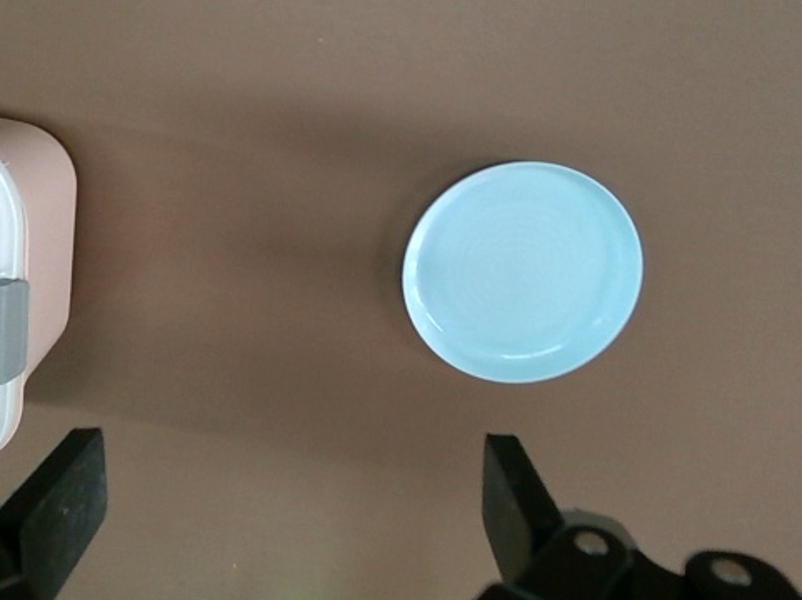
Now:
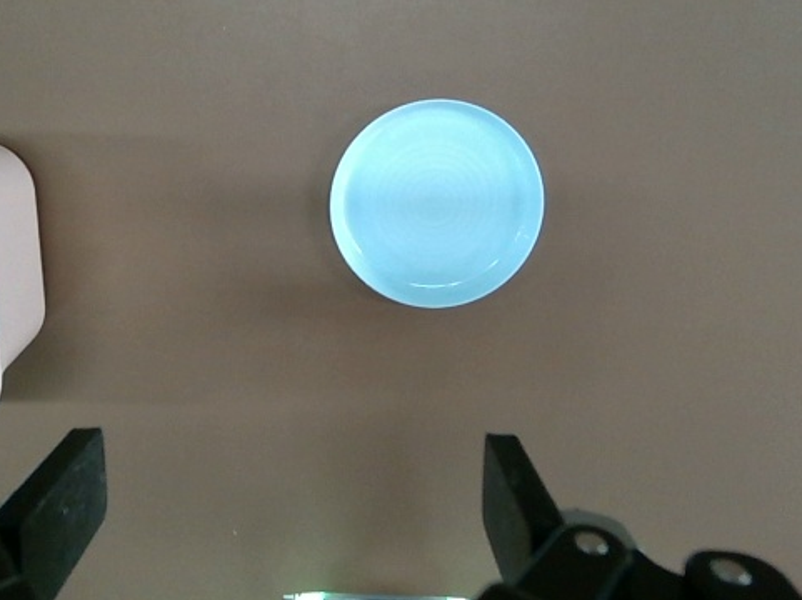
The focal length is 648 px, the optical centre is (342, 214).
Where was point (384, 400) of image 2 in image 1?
[419, 461]
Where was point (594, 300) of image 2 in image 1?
[665, 396]
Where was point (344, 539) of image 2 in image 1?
[348, 588]
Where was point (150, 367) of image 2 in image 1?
[174, 389]
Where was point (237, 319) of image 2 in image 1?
[277, 355]
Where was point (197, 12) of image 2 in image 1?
[293, 17]
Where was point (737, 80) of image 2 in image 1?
out of view
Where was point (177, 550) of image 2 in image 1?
[171, 573]
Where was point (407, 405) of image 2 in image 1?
[442, 470]
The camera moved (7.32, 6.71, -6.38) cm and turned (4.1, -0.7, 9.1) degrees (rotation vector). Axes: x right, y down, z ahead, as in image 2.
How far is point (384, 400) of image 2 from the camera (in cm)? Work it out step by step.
In image 1: (419, 461)
Lens distortion: small
Without the rotation = (419, 461) rotated by (-4.1, 0.7, -9.1) degrees = (473, 499)
Disparity in y = 499 - 400 = 99 px
Pixels from centre = 499 - 214 = 285 px
Depth = (focal length × move down - pixels from centre × move ahead) / disparity = (648 × 6.71 - 285 × (-6.38)) / 99 = (4348.08 - (-1818.3)) / 99 = 6166.38 / 99 = 62.3 cm
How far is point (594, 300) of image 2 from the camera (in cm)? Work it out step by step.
In image 1: (665, 396)
Lens distortion: small
Without the rotation = (665, 396) rotated by (-4.1, 0.7, -9.1) degrees = (711, 392)
Disparity in x = 711 - 594 = 117 px
Pixels from centre = 711 - 342 = 369 px
Depth = (focal length × move right - pixels from centre × move ahead) / disparity = (648 × 7.32 - 369 × (-6.38)) / 117 = (4743.36 - (-2354.22)) / 117 = 7097.58 / 117 = 60.7 cm
